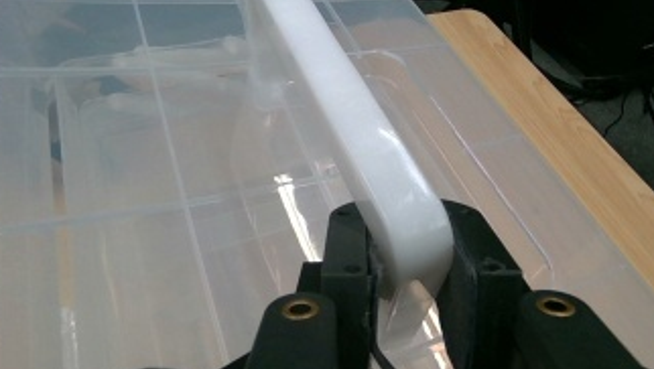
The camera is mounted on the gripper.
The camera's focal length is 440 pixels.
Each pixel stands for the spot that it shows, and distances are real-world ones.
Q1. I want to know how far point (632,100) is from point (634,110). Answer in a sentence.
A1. Point (632,100) and point (634,110) sit about 0.053 m from each other.

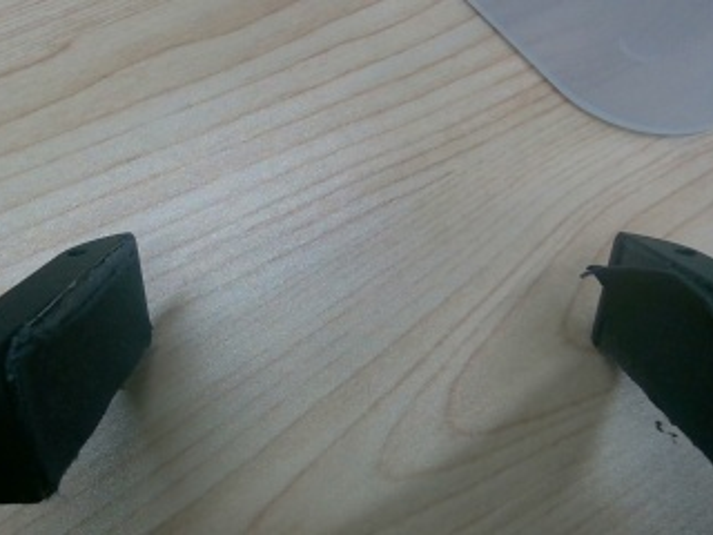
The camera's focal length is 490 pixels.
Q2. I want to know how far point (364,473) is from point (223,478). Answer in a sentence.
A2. Point (364,473) and point (223,478) sit about 0.026 m from each other.

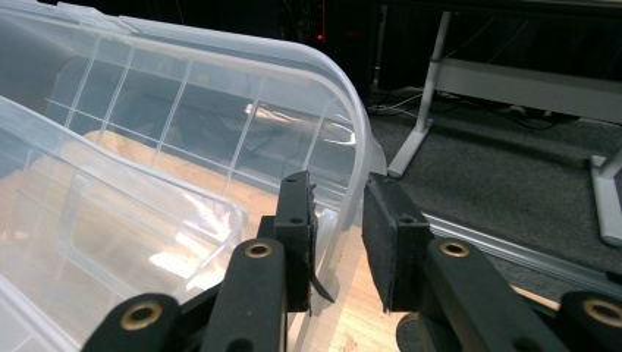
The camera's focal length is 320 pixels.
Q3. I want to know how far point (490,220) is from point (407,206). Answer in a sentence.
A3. Point (490,220) and point (407,206) sit about 1.272 m from each other.

